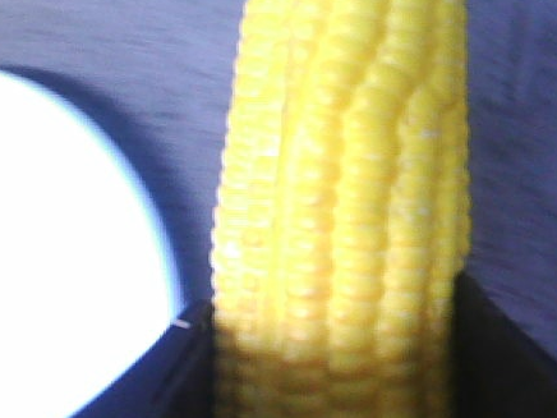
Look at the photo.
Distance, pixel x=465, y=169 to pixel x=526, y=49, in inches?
3.5

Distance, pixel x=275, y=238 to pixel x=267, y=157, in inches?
0.5

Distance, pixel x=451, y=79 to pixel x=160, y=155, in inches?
5.4

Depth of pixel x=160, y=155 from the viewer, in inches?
8.8

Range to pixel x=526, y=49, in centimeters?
18.4

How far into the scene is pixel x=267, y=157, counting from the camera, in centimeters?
10.6

